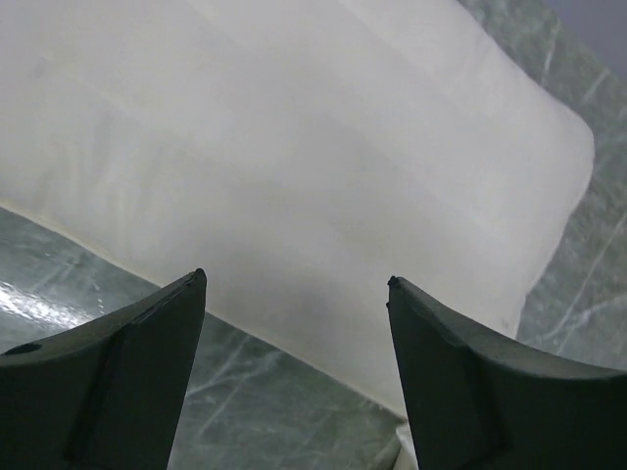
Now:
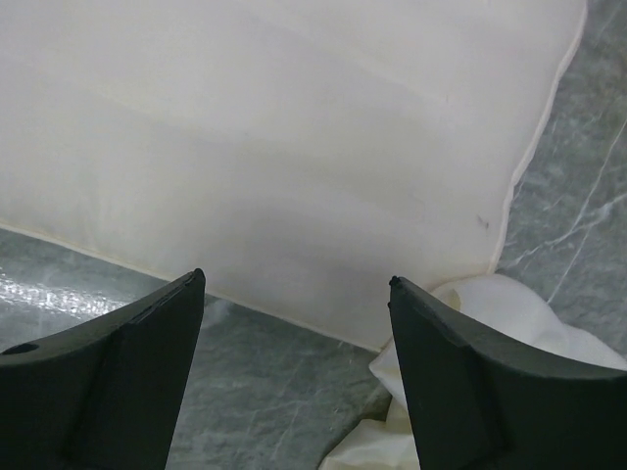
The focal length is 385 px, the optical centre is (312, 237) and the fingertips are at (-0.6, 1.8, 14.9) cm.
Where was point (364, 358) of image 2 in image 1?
[381, 420]
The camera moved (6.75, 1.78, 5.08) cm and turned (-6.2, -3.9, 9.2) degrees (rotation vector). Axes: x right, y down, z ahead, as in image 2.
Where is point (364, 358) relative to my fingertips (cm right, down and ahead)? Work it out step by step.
In image 1: (381, 420)
Lens distortion: small
Without the rotation = (381, 420) rotated by (6.2, 3.9, -9.2) degrees = (429, 359)
Shift in x = 429 - 364 = 65 px
Pixels from centre = 429 - 312 = 117 px
Depth = (focal length · move right - pixels from centre · move ahead) / shift = (385 · 6.75 - 117 · 5.08) / 65 = (2598.75 - 594.36) / 65 = 2004.39 / 65 = 30.8 cm
Right of the camera ≈ 4.3 cm
Down from the camera ≈ 9.8 cm
Offset = (right, down, depth) - fingertips = (4.3, 9.8, 30.8) - (-0.6, 1.8, 14.9) = (4.9, 8.0, 15.9) cm
Would closing now pinch that exact spot? no
